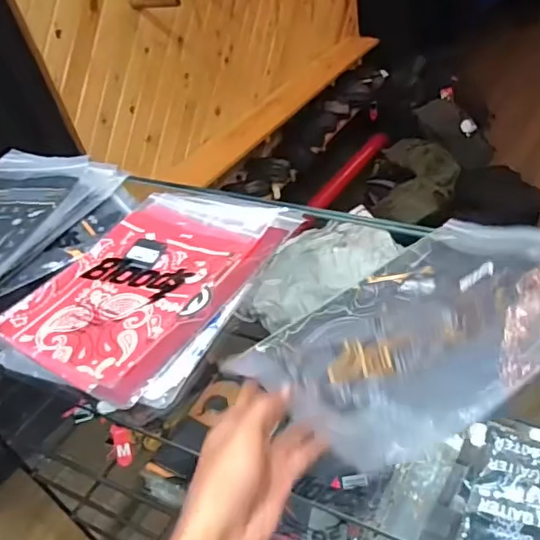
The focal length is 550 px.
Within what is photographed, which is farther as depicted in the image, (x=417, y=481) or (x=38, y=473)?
(x=38, y=473)

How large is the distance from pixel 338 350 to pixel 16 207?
1.887 ft

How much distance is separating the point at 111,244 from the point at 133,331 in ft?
0.586

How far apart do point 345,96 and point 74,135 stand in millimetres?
1438

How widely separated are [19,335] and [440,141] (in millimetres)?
2413

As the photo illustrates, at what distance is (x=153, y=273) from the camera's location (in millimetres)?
716

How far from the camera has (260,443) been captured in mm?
382

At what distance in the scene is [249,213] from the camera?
2.525 feet

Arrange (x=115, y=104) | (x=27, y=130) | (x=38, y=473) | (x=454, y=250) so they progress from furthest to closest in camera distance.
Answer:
(x=115, y=104) > (x=27, y=130) > (x=38, y=473) > (x=454, y=250)

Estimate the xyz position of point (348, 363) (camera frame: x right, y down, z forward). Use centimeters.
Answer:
(7.4, 8.7, 50.1)

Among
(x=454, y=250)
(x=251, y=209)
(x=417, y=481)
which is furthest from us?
(x=417, y=481)

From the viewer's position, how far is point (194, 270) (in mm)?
704

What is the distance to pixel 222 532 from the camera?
0.349 metres

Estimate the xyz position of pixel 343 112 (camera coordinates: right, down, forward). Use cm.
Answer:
(38.0, -78.4, 279.5)

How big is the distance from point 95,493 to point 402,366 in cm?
90.5

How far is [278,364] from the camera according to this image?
52.6cm

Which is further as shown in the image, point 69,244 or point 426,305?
point 69,244

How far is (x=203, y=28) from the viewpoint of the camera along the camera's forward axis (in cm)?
221.3

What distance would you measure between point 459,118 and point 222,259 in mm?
2286

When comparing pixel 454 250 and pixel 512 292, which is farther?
pixel 454 250

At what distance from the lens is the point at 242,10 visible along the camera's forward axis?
2.367 metres

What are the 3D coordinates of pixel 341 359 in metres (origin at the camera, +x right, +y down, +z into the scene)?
(0.068, 0.085, 0.510)

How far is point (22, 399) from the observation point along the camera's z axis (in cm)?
114.4
